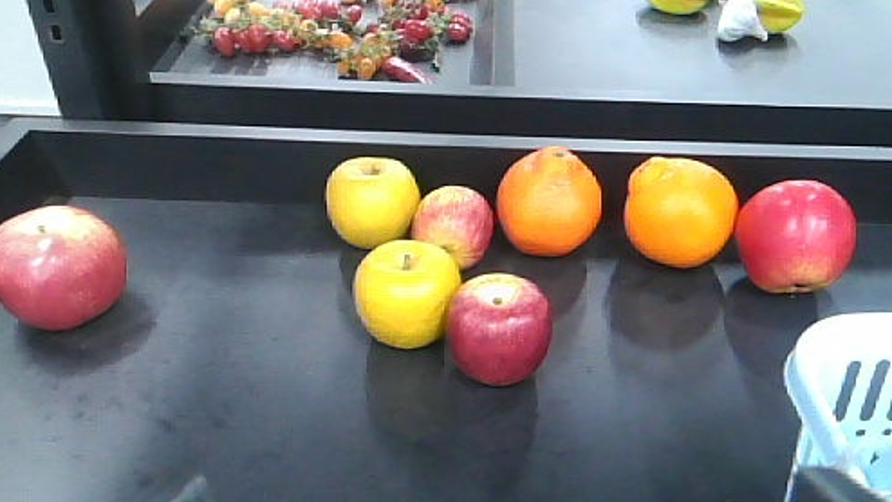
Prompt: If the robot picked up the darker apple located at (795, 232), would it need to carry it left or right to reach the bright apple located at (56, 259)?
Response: left

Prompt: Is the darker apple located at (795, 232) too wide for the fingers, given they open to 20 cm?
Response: no

